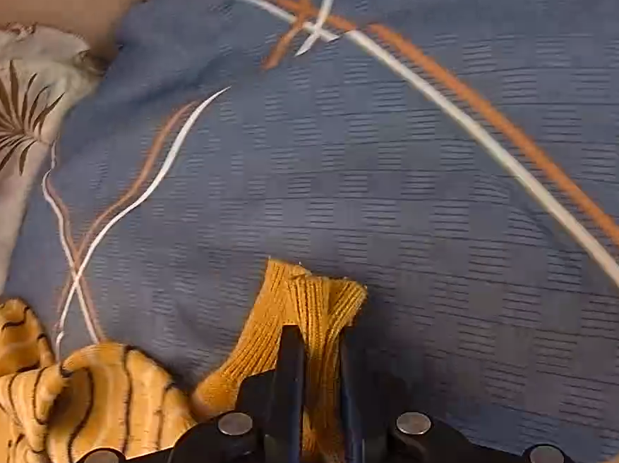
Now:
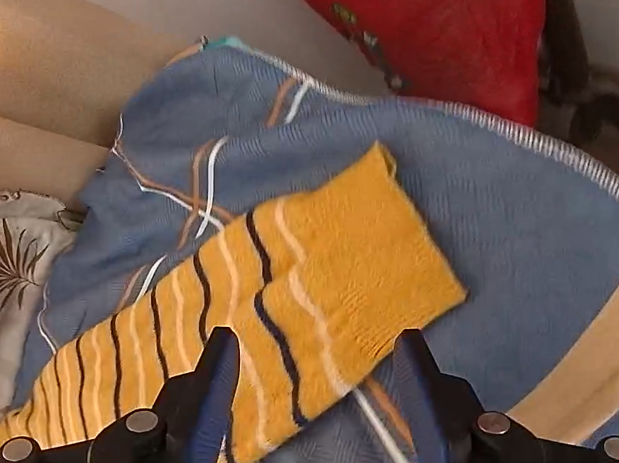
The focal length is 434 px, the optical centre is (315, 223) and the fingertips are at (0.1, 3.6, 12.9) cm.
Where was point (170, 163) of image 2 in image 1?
out of view
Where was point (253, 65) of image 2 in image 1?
out of view
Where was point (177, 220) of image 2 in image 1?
[267, 37]
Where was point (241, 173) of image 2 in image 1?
out of view
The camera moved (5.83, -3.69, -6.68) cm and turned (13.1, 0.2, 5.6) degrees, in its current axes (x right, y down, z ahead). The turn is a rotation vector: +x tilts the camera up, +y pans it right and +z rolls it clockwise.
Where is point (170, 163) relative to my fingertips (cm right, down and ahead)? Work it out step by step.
Match in image 1: out of view, so can't triangulate
Estimated depth: about 25.4 cm
Right of the camera: about -8.9 cm
Down from the camera: about -3.7 cm
Offset = (right, down, depth) - fingertips = (-8.9, -3.7, 25.4) - (0.1, 3.6, 12.9) = (-9.0, -7.3, 12.5) cm
Would closing now pinch that exact spot? no
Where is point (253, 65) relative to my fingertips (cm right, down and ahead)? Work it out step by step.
Match in image 1: out of view, so can't triangulate
Estimated depth: about 23.8 cm
Right of the camera: about -3.6 cm
Down from the camera: about -9.2 cm
Offset = (right, down, depth) - fingertips = (-3.6, -9.2, 23.8) - (0.1, 3.6, 12.9) = (-3.7, -12.8, 10.9) cm
Would closing now pinch that exact spot? no
